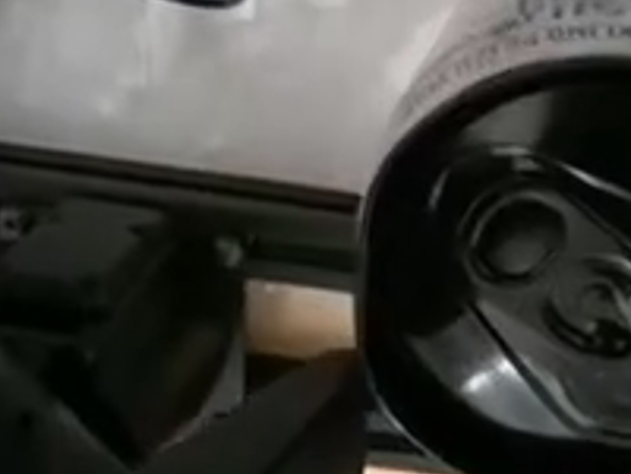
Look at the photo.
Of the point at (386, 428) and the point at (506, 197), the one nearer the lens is the point at (506, 197).
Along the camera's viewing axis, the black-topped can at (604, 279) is 4.2 inches out.
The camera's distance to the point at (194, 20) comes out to 10.5 inches.
